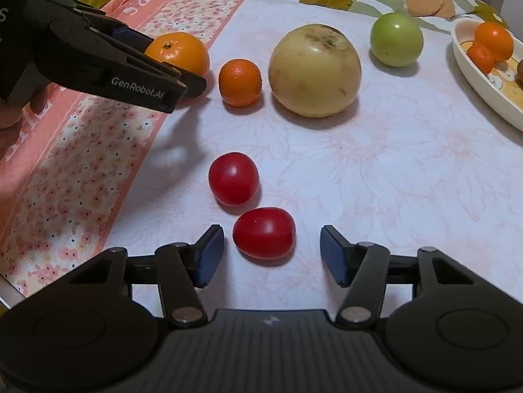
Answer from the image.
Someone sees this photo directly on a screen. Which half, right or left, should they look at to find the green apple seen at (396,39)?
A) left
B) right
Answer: B
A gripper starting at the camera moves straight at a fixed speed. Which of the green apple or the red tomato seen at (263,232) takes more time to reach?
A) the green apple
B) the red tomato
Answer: A
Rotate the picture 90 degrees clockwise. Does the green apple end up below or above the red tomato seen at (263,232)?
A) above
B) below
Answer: B
